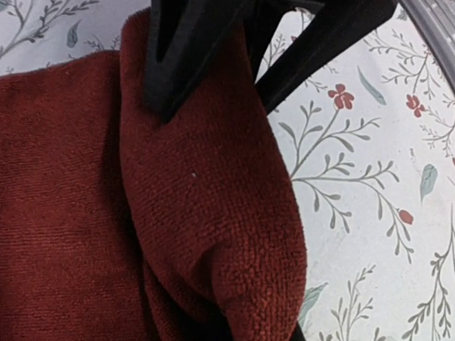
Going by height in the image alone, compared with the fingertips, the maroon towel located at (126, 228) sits higher.
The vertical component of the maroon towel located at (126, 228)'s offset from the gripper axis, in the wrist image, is 0.021 m up.
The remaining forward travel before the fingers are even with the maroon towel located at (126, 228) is 0.019 m.
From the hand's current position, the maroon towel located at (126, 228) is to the left.
